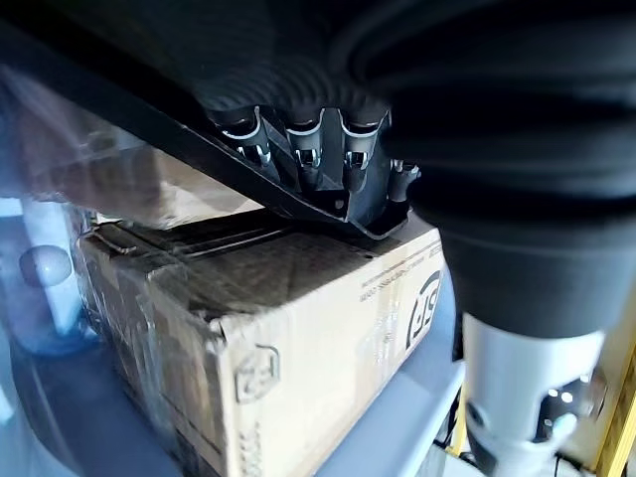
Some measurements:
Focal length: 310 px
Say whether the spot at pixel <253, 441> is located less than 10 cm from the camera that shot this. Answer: No.
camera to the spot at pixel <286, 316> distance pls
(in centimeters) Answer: 12.2 cm.
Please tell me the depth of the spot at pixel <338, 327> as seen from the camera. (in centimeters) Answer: 15.1 cm.
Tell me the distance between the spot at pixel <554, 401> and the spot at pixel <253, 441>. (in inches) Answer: 4.2 in.
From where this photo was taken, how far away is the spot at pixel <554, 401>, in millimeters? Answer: 75 mm.
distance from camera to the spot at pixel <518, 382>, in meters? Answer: 0.074 m.
